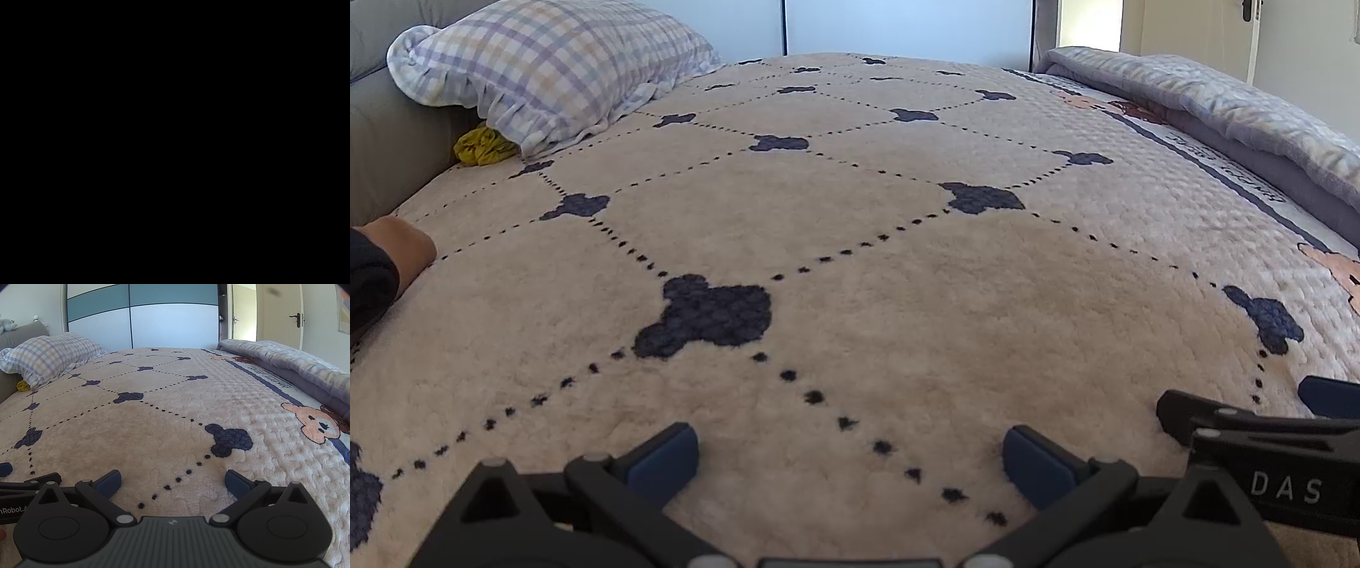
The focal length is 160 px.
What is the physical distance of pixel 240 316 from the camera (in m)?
2.58

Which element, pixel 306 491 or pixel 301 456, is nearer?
pixel 306 491

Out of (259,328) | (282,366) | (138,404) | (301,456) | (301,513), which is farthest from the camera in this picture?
(259,328)

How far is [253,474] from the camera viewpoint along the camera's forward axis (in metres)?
0.14

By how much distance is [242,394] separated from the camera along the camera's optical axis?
0.31m

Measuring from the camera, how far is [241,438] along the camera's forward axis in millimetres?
188

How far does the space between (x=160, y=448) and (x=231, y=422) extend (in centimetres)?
10.8

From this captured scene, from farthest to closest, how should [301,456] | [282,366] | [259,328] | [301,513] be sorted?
[259,328]
[282,366]
[301,456]
[301,513]

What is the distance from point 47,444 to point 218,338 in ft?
5.55

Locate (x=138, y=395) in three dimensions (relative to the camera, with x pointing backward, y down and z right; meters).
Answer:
(-0.315, -0.073, -0.067)

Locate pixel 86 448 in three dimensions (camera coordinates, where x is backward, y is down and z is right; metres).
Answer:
(-0.176, 0.020, -0.103)

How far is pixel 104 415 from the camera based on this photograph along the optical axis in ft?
0.81

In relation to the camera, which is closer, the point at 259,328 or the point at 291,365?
the point at 291,365

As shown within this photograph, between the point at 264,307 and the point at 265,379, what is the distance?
2.23 m

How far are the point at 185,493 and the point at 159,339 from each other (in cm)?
160.1

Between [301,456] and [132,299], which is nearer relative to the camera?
[301,456]

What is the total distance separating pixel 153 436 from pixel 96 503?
0.14 metres

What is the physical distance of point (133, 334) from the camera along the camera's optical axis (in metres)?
1.37

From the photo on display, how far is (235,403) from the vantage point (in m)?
0.27

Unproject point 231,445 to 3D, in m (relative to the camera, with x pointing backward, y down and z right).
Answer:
(-0.178, 0.015, 0.068)

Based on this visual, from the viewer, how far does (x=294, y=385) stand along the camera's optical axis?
0.39 metres

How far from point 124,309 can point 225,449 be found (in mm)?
1679

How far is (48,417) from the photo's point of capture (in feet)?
0.85
